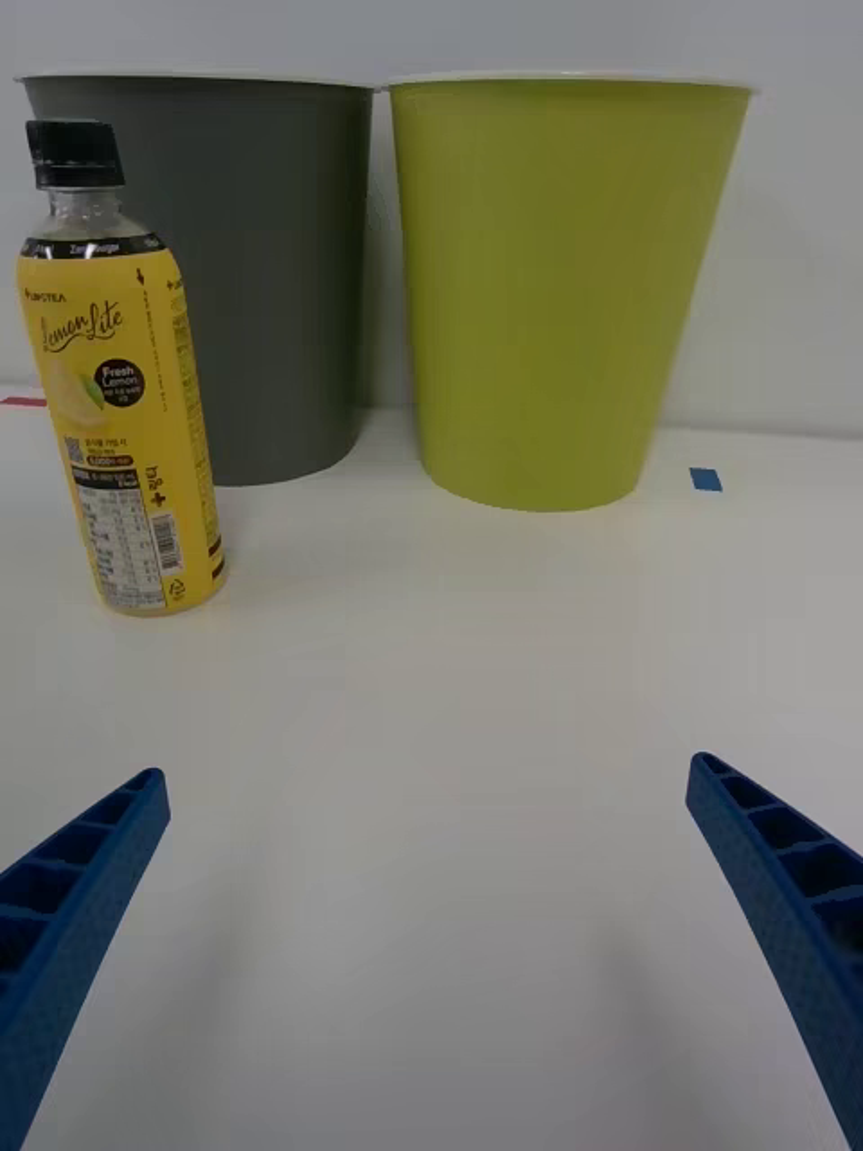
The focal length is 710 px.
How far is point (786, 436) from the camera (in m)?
0.59
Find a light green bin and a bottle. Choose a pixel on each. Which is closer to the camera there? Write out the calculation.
Light green bin: pixel (560, 279), depth ≈ 37.1 cm
Bottle: pixel (123, 430), depth ≈ 29.3 cm
Comparison: 29.3 < 37.1
Closer: bottle
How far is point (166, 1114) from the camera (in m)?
0.17
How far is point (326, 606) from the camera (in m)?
0.36
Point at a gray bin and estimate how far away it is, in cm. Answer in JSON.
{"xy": [252, 270], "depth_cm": 39.8}
